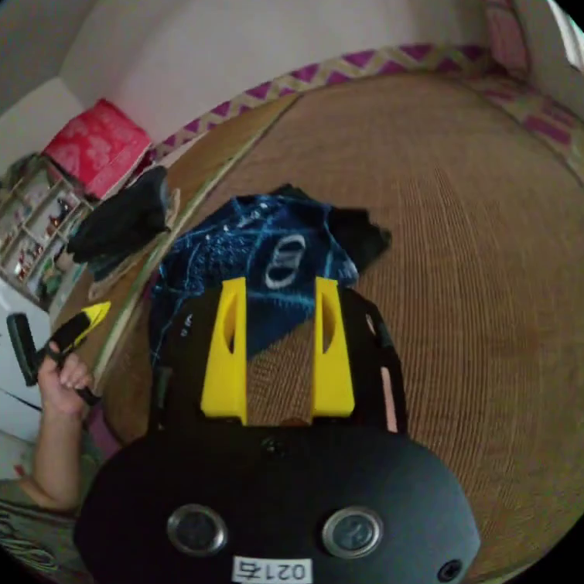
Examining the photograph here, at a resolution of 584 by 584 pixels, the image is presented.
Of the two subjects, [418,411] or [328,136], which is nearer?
[418,411]

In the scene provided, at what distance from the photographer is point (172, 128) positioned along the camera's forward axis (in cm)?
187.2

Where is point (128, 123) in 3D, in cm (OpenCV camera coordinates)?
(-205.9, -211.1, 176.6)

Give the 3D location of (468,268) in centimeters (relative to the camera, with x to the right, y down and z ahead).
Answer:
(24.2, -2.9, 24.3)

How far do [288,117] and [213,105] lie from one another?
139.4 cm

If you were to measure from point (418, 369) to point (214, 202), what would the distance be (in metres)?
0.67

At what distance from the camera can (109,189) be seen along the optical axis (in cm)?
181.7

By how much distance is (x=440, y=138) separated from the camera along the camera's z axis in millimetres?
409

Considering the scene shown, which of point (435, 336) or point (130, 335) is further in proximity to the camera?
point (130, 335)

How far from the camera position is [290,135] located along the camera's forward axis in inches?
28.53

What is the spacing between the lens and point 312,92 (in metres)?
1.15

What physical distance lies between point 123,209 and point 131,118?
2.72m

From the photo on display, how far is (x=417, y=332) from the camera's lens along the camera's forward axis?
9.16 inches

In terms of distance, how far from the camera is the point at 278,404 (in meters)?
0.24

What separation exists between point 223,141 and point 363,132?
3.224 feet

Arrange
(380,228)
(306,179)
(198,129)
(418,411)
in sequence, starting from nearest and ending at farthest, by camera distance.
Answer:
(418,411)
(380,228)
(306,179)
(198,129)

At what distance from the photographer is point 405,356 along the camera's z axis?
0.733 ft
